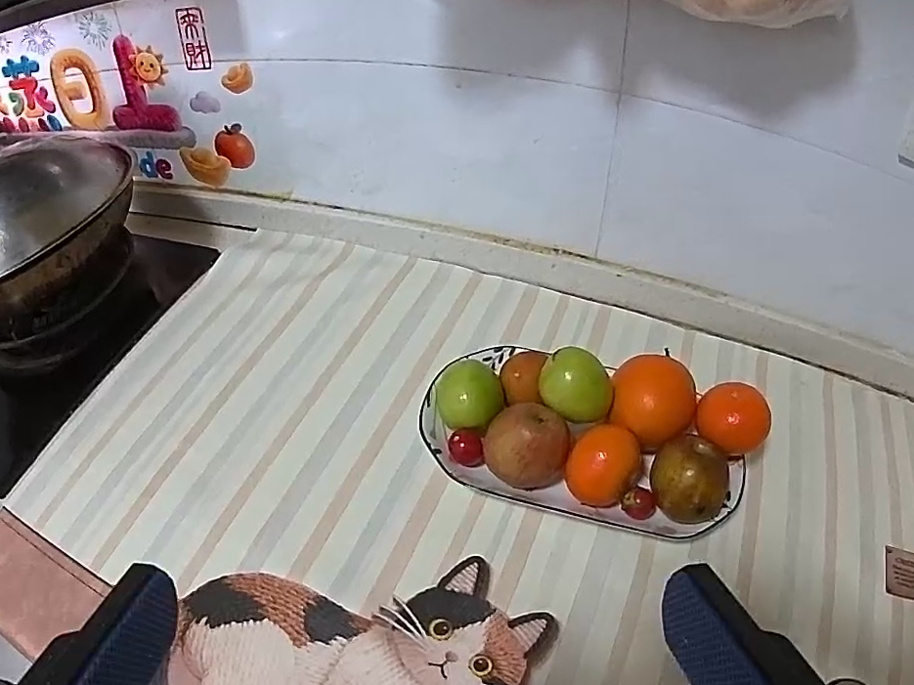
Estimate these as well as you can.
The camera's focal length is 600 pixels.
Is the pixel column number of the printed cat higher than that of the image's centre column? Return JSON.
=> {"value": "no"}
Would tapping the large orange at pixel x=654, y=389 from the left move it closer to the middle of the image? Return JSON.
=> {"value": "no"}
Which way must the camera pan, right or left, for the large orange at pixel x=654, y=389 to arrive at the middle of the frame? Return JSON.
=> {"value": "right"}
If the camera were pointing due north, would the brownish fruit at pixel x=529, y=438 be west or east of the printed cat? Return JSON.
=> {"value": "east"}
Going by the picture, should the small orange at pixel x=605, y=460 be shifted left or right to make it less off-centre? Return JSON.
=> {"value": "left"}
